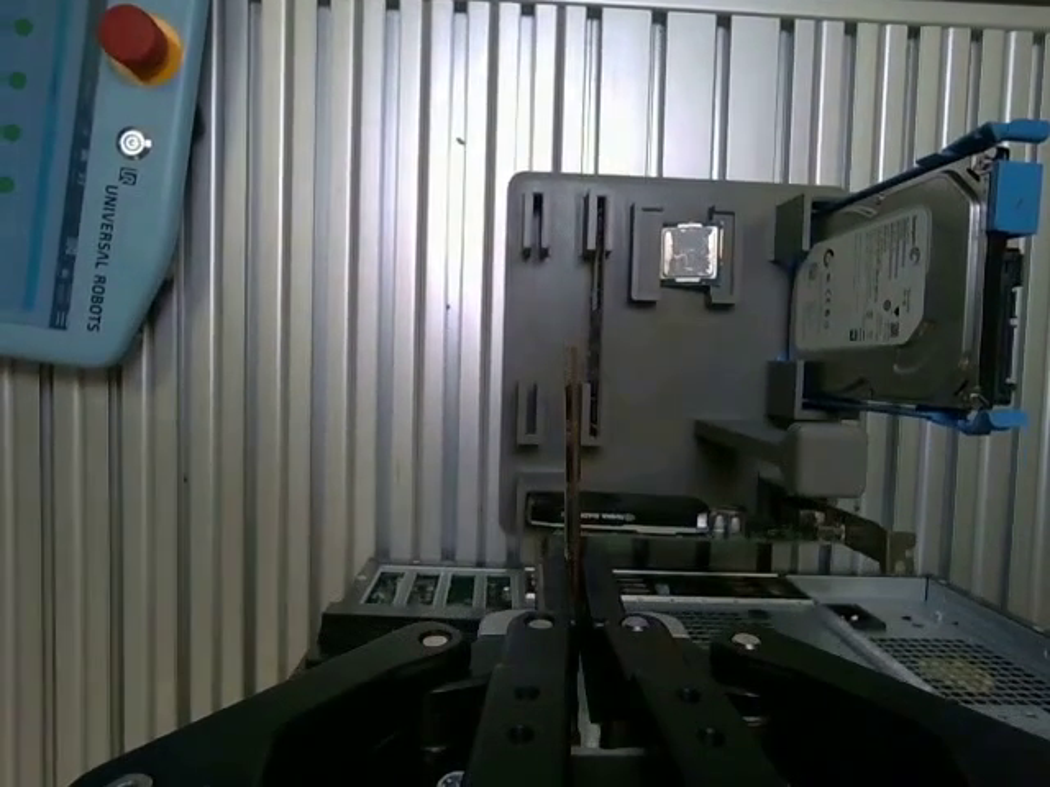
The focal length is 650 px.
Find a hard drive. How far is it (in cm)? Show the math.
Pixel: (886, 295)
Edge pixels: (900, 403), (913, 177)
Apparent span = √((913 − 900)² + (403 − 177)²) = 226 px
True span ≈ 9.8 cm
Distance from the camera = focal length × true span / apparent span = 650 × 9.8 / 226 = 28.2 cm
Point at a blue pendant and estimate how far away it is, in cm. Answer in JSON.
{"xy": [82, 181], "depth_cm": 34.7}
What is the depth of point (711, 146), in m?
0.388
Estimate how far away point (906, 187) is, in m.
0.282
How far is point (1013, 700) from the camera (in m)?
0.281
